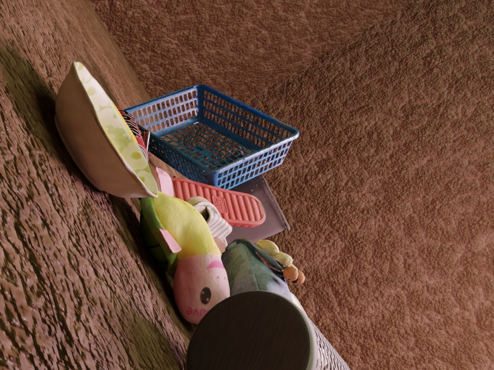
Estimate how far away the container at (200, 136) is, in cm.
121.7
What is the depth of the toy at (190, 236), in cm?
73.2
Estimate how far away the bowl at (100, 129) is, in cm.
65.0
